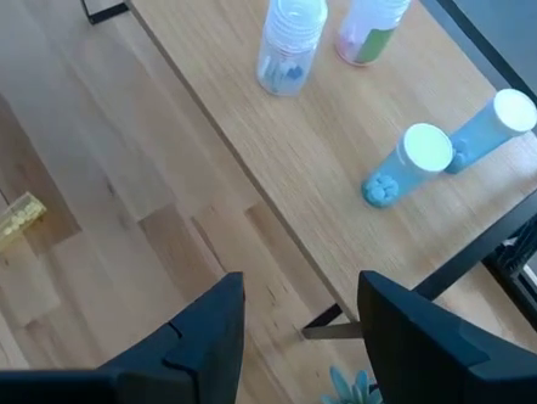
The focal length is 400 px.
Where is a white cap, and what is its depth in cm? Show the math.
Location: (514, 108)
Opposite edges: (504, 89), (526, 132)
Span in pixels = √((526 - 504)² + (132 - 89)²) = 48 px
True span ≈ 2.7 cm
Depth = focal length · true span / span in pixels = 400 · 2.7 / 48 = 22.5 cm
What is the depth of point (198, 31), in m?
0.27
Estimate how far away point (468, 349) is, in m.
0.06
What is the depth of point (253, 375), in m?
0.34
